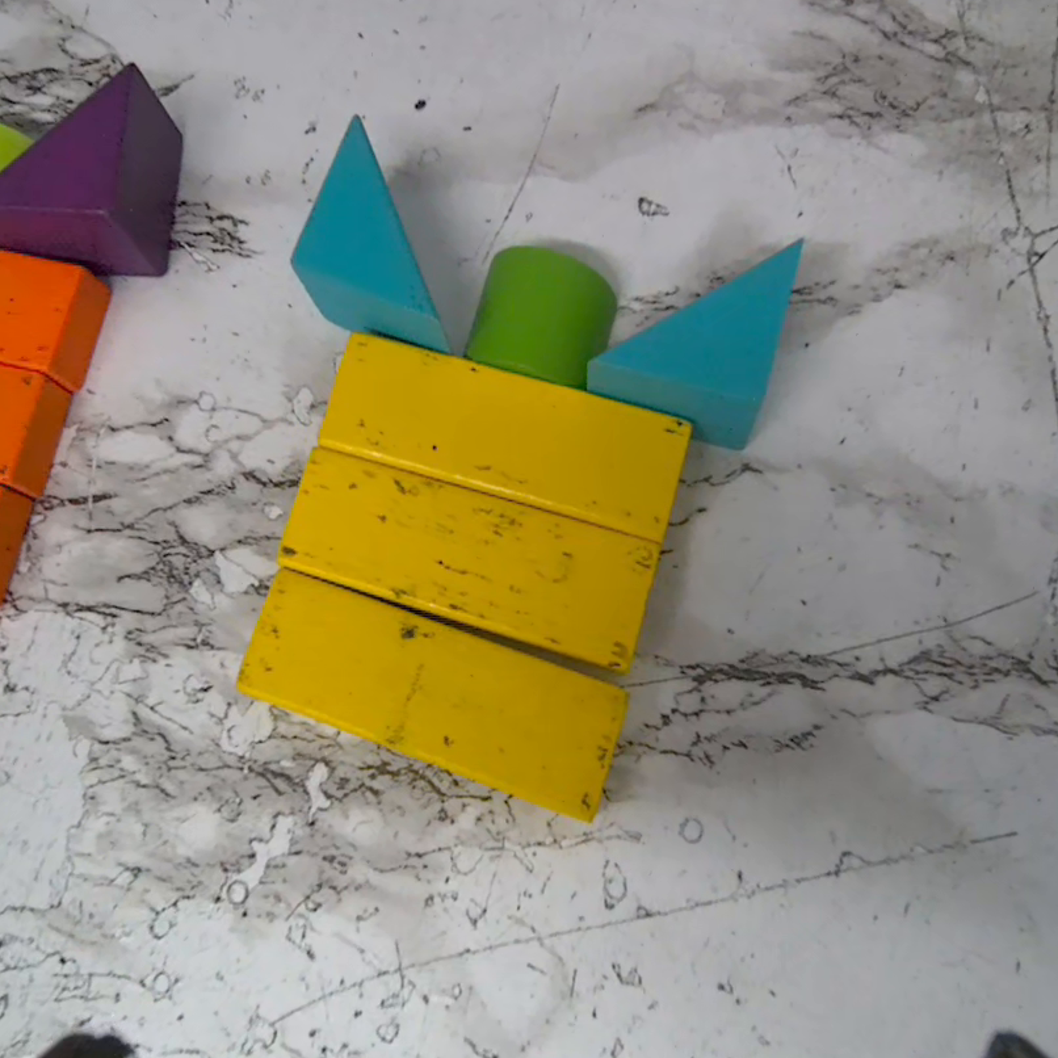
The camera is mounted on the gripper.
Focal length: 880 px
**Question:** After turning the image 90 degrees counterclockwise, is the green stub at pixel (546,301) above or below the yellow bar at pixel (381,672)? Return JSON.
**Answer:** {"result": "above"}

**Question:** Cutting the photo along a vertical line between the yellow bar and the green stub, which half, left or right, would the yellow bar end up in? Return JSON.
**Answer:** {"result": "left"}

